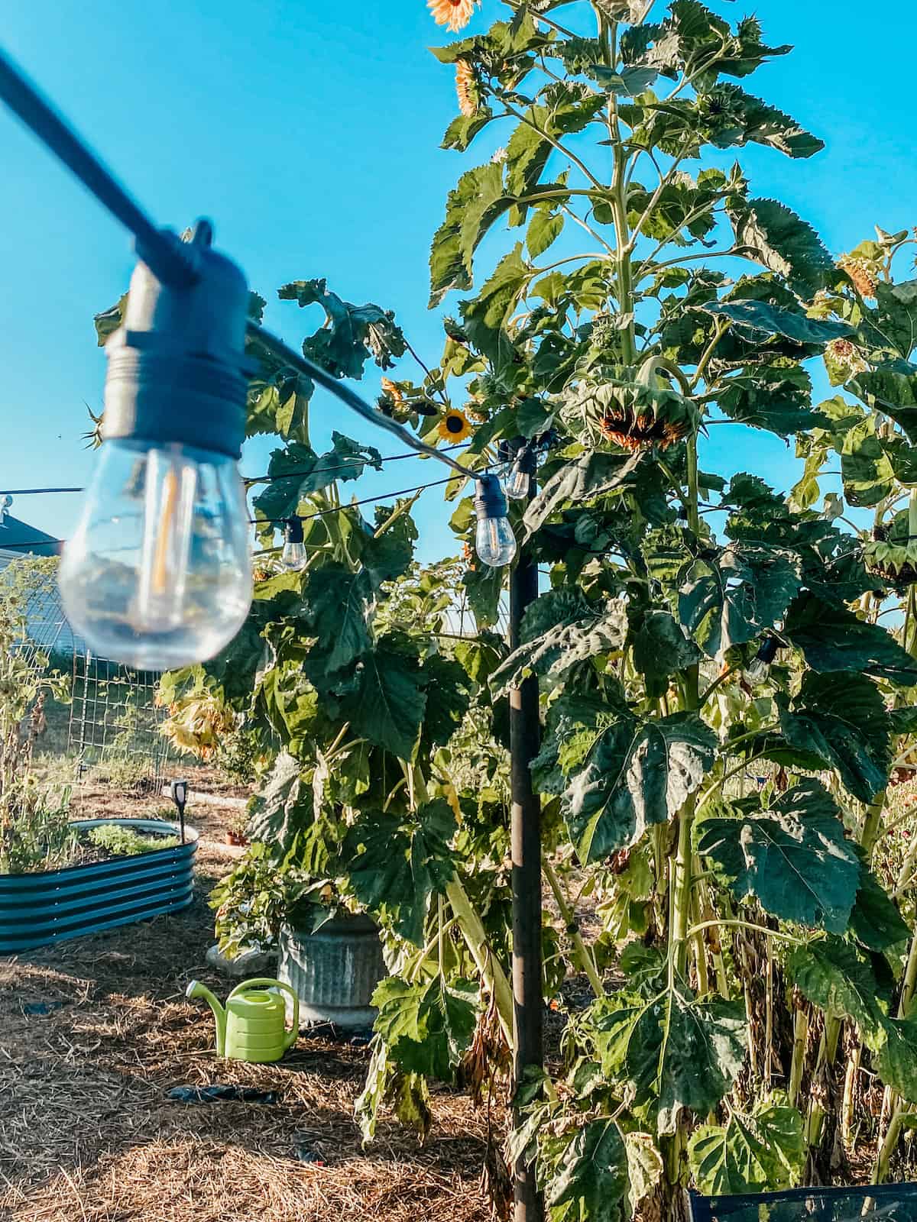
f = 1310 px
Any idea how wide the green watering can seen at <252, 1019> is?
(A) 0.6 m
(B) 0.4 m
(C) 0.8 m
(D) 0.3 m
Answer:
B
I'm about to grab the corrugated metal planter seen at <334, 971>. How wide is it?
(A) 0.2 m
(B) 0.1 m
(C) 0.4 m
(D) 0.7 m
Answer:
C
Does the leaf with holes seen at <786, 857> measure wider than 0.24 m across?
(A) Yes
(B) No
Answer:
A
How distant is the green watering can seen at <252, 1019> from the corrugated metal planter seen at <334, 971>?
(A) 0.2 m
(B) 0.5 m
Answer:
B
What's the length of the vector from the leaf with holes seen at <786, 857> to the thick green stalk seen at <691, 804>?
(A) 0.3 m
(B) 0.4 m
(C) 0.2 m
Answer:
A
